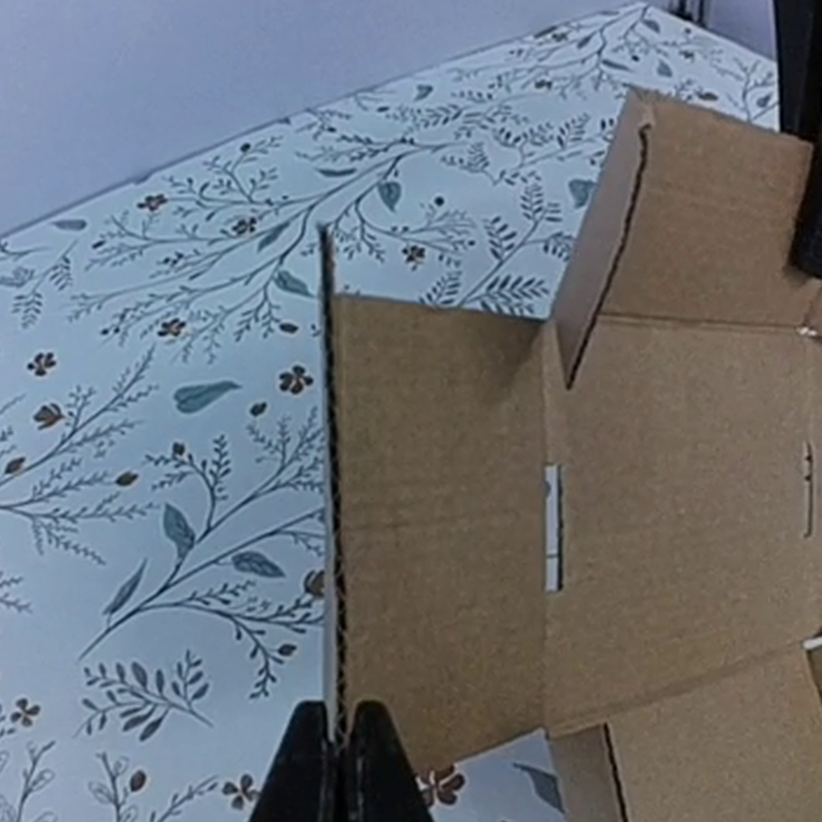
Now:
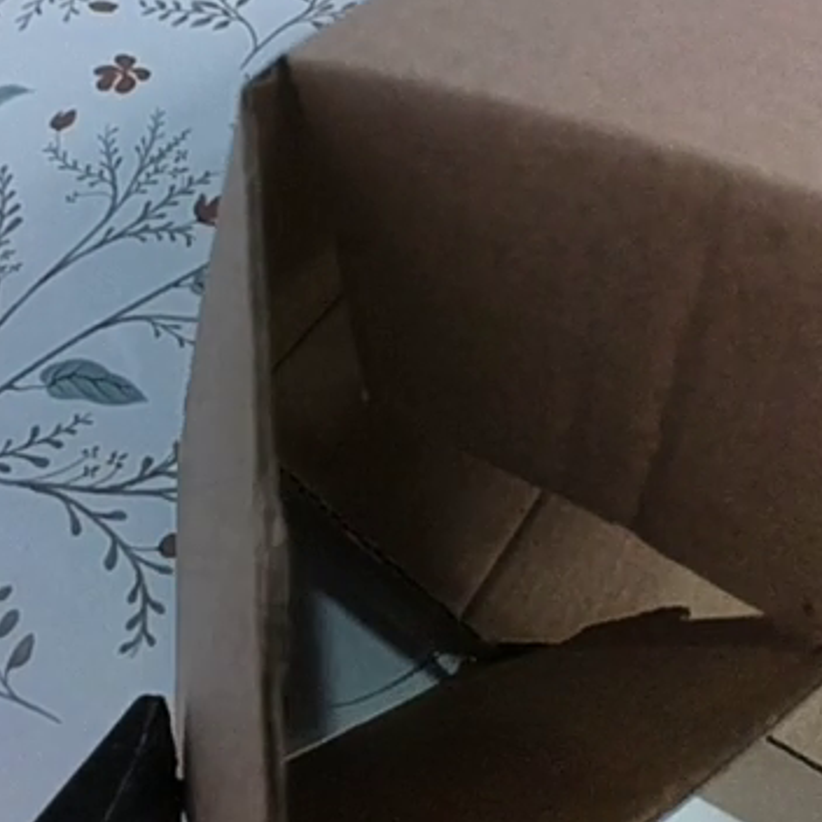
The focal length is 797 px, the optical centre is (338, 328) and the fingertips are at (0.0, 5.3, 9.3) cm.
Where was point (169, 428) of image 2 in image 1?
[294, 592]
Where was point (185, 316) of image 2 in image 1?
[314, 533]
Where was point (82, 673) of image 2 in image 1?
[229, 705]
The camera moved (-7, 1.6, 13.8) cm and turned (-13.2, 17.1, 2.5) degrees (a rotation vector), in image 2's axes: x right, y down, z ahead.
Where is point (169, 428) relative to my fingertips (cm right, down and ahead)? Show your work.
In image 1: (294, 592)
Lens distortion: small
With the camera's turn undone = (294, 592) rotated by (13.2, -17.1, -2.5) degrees = (59, 415)
Parallax in x = 59 - 169 = -110 px
Pixels from centre = 59 - 338 = -279 px
Depth = (focal length * move right - pixels from centre * move ahead) / parallax = (797 * (-7) - (-279) * 13.8) / (-110) = (-5579 - (-3850.2)) / (-110) = -1728.8 / (-110) = 15.7 cm
Right of the camera = (x - centre x) * depth / focal length = (169 - 338) * 15.7 / 797 = -3.3 cm
Down from the camera = (y - centre y) * depth / focal length = (428 - 328) * 15.7 / 797 = 2.0 cm
Offset = (right, down, depth) - fingertips = (-3.3, 2.0, 15.7) - (0.0, 5.3, 9.3) = (-3.3, -3.3, 6.4) cm
Would the fingertips close on that exact spot? no
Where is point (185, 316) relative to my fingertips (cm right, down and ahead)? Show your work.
In image 1: (314, 533)
Lens distortion: small
With the camera's turn undone = (314, 533) rotated by (13.2, -17.1, -2.5) degrees = (76, 356)
Parallax in x = 76 - 185 = -109 px
Pixels from centre = 76 - 338 = -262 px
Depth = (focal length * move right - pixels from centre * move ahead) / parallax = (797 * (-7) - (-262) * 13.8) / (-109) = (-5579 - (-3615.6)) / (-109) = -1963.4 / (-109) = 18.0 cm
Right of the camera = (x - centre x) * depth / focal length = (185 - 338) * 18.0 / 797 = -3.5 cm
Down from the camera = (y - centre y) * depth / focal length = (316 - 328) * 18.0 / 797 = -0.3 cm
Offset = (right, down, depth) - fingertips = (-3.5, -0.3, 18.0) - (0.0, 5.3, 9.3) = (-3.5, -5.6, 8.7) cm
Would the fingertips close on that exact spot? no
